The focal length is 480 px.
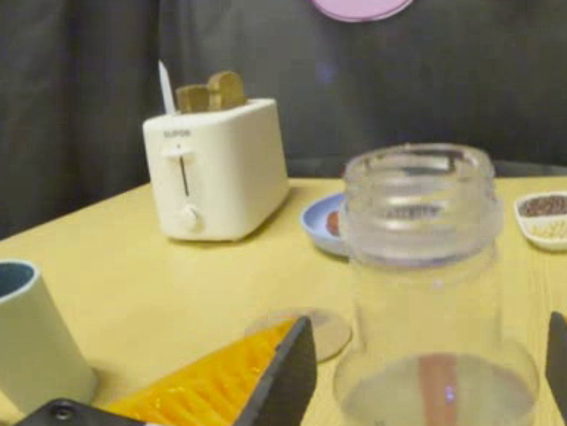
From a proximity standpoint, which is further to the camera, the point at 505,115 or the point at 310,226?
the point at 505,115

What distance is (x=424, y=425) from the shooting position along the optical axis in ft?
0.386

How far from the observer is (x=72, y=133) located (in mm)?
892

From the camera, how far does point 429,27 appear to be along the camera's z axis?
0.796 m

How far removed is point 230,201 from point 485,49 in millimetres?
547

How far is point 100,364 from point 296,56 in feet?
2.713

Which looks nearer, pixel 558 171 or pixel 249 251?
pixel 249 251

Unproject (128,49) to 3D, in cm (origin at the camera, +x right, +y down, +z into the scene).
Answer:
(-37.1, -38.7, 99.1)

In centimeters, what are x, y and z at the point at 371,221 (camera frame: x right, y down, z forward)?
(1.9, 0.2, 10.6)

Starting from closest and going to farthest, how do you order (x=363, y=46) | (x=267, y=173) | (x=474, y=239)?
(x=474, y=239)
(x=267, y=173)
(x=363, y=46)

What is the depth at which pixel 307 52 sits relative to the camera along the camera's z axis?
0.969 metres

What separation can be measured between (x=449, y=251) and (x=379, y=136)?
0.895m

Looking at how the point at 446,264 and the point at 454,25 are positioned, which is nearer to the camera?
the point at 446,264

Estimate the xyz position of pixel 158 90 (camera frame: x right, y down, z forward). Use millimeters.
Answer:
(-310, -309, 1087)

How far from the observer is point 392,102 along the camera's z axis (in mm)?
910

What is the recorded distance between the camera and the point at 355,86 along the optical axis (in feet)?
3.090

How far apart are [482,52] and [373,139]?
0.309 m

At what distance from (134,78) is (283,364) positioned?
1.027 metres

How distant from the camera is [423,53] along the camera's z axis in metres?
0.825

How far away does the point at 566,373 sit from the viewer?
11.1 cm

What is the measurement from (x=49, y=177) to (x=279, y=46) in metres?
0.579

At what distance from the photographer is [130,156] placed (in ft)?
3.390

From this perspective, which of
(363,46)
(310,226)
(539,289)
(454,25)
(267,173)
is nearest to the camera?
(539,289)
